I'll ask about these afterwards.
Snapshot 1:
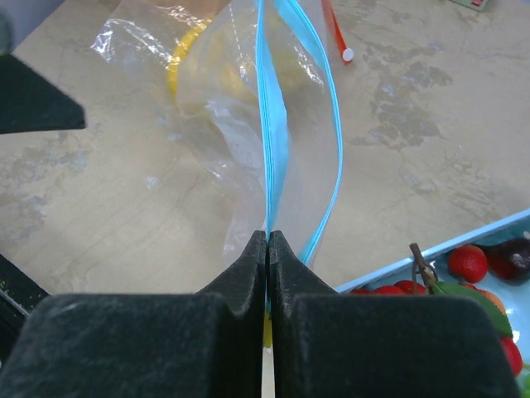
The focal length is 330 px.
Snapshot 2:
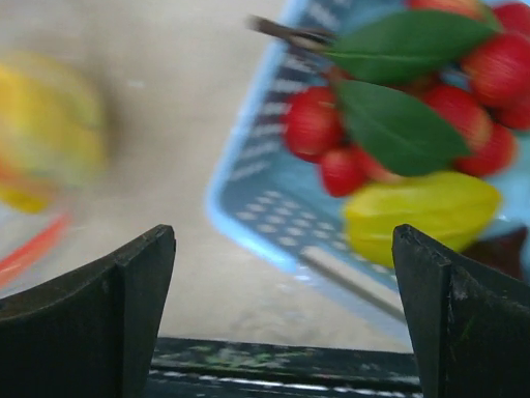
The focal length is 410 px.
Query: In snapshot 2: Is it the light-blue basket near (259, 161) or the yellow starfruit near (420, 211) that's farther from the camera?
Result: The light-blue basket
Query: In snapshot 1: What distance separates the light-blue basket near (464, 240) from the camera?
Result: About 29.4 centimetres
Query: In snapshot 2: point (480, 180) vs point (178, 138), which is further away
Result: Point (178, 138)
